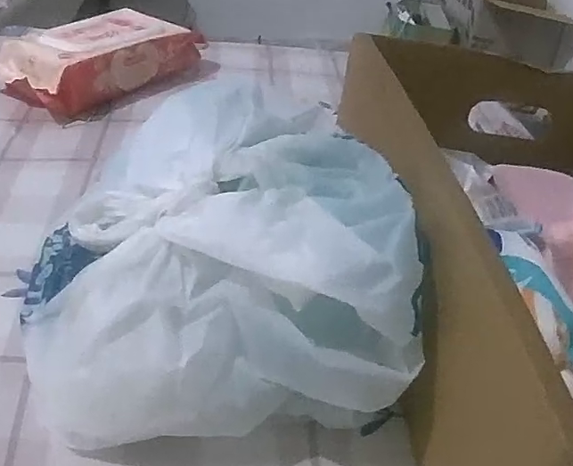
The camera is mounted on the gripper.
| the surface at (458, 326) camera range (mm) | 271 |
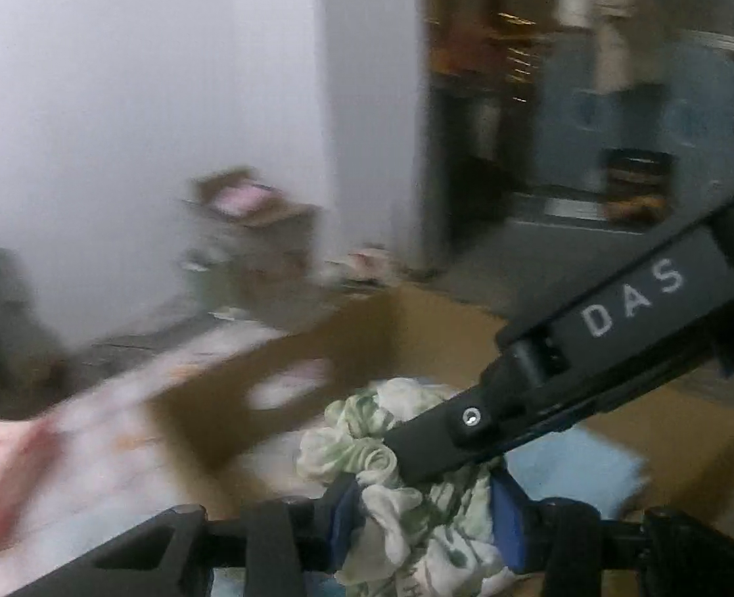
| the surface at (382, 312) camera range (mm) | 505 |
